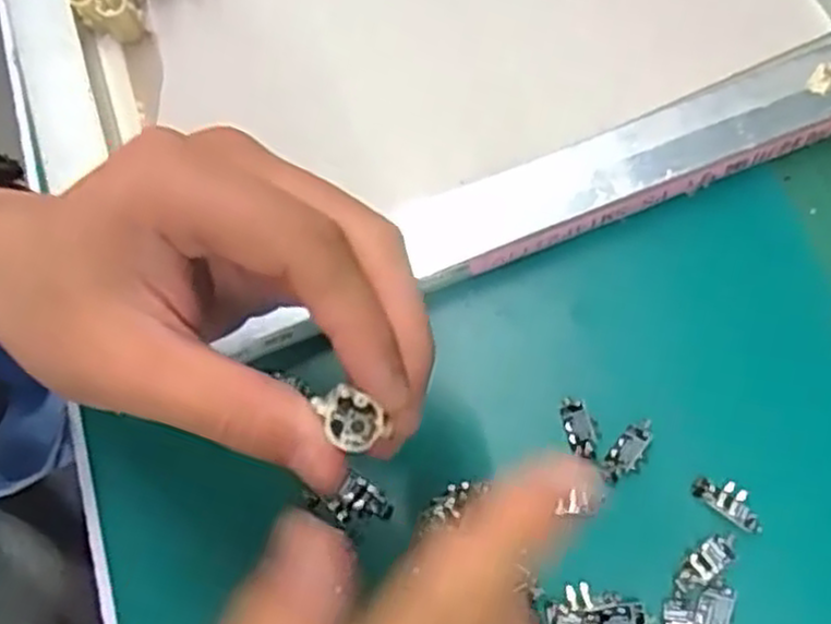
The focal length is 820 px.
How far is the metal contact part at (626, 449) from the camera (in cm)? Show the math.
Edge pixels: (651, 425), (605, 482)
Real size ≈ 2.7 cm
Apparent size = √((651 − 605)² + (482 − 425)²) = 73 px
Distance = focal length × real size ÷ apparent size = 820 × 2.7 ÷ 73 = 30.3 cm
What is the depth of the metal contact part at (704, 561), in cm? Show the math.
Edge pixels: (726, 535), (682, 595)
Real size ≈ 2.6 cm
Apparent size = √((726 − 682)² + (595 − 535)²) = 74 px
Distance = focal length × real size ÷ apparent size = 820 × 2.6 ÷ 74 = 28.8 cm
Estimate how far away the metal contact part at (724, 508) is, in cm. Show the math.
Edge pixels: (693, 482), (760, 531)
Real size ≈ 3.0 cm
Apparent size = √((760 − 693)² + (531 − 482)²) = 83 px
Distance = focal length × real size ÷ apparent size = 820 × 3.0 ÷ 83 = 29.6 cm
